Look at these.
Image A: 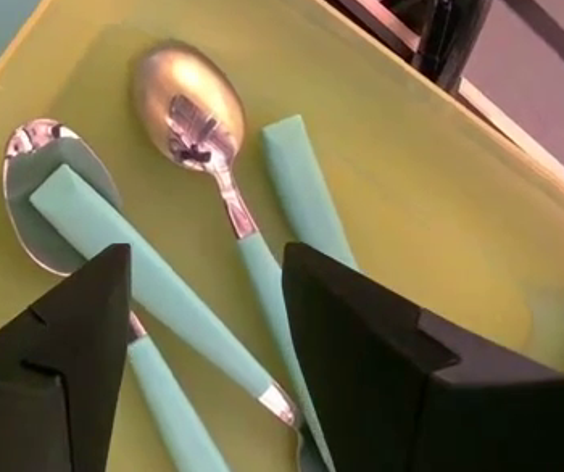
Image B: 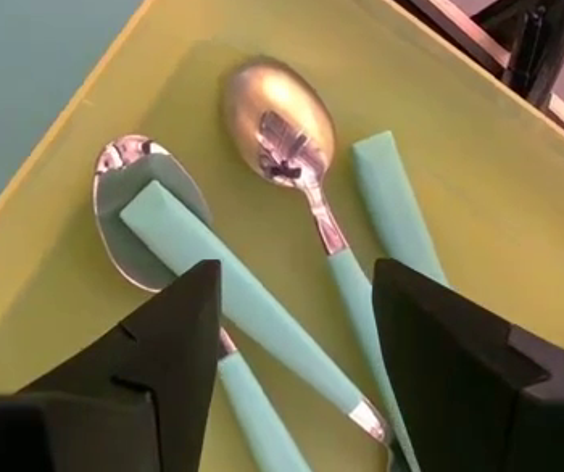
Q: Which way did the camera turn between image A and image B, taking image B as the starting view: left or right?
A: right
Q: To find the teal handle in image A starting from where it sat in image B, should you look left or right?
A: left
